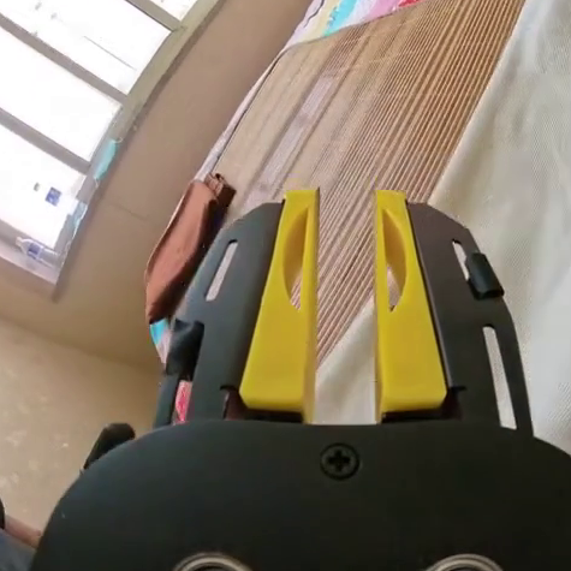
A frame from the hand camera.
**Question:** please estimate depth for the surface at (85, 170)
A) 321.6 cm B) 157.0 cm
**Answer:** B)

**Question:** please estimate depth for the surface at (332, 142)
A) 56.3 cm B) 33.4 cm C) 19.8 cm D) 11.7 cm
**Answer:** A)

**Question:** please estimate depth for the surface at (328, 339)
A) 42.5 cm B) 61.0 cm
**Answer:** A)

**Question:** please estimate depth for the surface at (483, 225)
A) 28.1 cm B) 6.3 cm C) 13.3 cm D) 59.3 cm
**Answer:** A)

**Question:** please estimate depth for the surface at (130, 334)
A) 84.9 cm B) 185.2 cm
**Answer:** B)

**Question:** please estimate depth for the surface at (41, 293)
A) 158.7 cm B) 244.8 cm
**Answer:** A)

